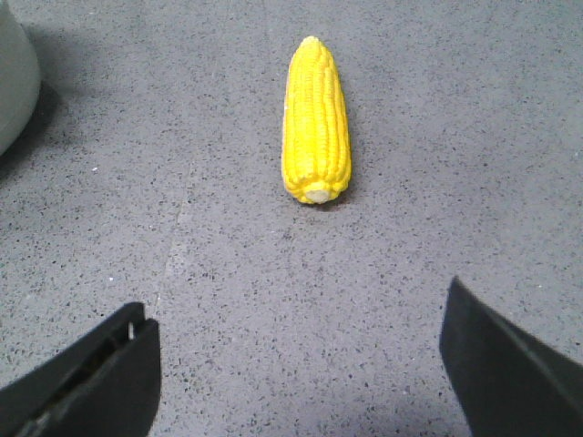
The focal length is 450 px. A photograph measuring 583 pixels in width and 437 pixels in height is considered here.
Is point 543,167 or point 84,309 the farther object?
point 543,167

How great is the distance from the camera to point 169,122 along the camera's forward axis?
40.0 centimetres

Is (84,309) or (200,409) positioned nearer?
(200,409)

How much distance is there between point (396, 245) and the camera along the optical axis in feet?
1.041

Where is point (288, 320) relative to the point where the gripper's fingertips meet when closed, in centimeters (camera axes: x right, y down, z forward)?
(-0.3, 4.0, 17.2)

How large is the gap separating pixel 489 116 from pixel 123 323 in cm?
37.2

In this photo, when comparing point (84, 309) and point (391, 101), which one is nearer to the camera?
point (84, 309)

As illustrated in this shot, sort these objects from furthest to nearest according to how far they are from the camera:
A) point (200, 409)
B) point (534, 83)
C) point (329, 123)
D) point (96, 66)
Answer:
point (96, 66), point (534, 83), point (329, 123), point (200, 409)

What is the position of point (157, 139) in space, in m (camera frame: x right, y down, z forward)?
(-0.114, -0.059, 0.388)

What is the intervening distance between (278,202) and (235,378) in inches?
5.20

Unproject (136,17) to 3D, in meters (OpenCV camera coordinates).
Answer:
(-0.169, -0.210, 0.500)

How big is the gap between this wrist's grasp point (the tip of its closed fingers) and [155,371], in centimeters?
3.8

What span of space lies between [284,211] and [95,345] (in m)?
0.253

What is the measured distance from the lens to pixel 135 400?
4.03 inches

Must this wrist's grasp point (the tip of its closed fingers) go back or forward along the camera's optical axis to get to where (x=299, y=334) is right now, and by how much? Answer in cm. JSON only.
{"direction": "forward", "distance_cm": 16.6}

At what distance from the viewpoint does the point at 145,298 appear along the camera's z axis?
302 millimetres

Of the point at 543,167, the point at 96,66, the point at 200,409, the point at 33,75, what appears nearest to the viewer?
the point at 200,409

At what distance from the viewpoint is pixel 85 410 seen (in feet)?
0.268

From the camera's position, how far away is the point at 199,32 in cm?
47.9

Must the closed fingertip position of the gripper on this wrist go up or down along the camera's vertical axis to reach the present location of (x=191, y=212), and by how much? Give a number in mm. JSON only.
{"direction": "up", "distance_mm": 28}

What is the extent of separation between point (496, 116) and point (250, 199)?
0.224m

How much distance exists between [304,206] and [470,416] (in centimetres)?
24.6

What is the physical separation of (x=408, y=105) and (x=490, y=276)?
172mm

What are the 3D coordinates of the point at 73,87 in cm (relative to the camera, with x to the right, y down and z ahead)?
(-20.6, -11.5, 43.3)

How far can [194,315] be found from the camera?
0.293 metres

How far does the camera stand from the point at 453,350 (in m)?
0.110

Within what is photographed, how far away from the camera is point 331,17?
48.6 centimetres
